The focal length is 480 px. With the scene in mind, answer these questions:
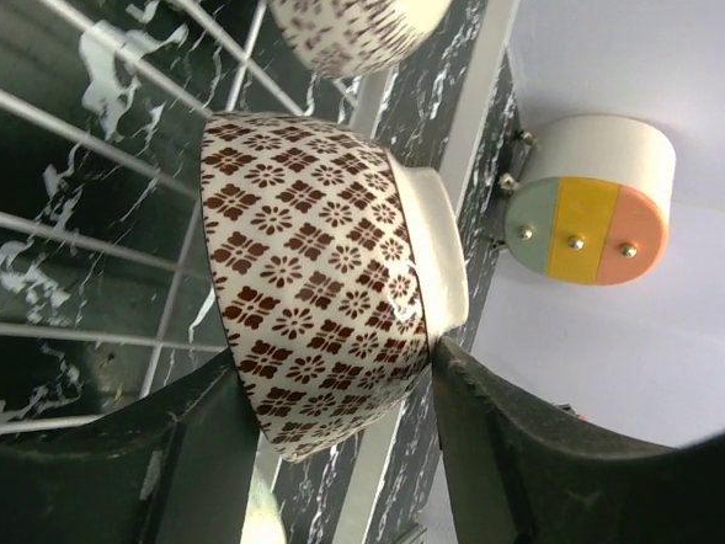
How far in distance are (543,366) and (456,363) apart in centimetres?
89.5

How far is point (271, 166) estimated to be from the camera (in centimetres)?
11.6

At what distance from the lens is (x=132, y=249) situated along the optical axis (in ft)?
0.654

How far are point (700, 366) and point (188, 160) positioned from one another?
941 millimetres

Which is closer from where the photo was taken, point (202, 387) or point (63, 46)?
point (202, 387)

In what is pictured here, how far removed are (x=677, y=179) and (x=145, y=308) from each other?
93.0cm

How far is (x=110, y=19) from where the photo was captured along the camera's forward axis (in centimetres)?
16.9

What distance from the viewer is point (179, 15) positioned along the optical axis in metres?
0.194

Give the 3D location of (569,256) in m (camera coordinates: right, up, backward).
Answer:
(0.339, 0.025, -0.797)

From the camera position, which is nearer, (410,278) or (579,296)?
(410,278)

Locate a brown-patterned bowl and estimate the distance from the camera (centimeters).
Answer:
(325,289), 10.9 centimeters

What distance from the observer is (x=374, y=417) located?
13.9cm

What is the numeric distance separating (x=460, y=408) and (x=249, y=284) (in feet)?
0.172

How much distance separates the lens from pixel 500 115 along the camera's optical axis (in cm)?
70.5

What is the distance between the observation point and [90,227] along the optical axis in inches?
7.10

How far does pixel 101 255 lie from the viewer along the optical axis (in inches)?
7.37

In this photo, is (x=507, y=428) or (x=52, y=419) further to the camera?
(x=52, y=419)

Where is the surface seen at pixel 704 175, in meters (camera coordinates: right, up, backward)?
(0.577, 0.163, -0.820)
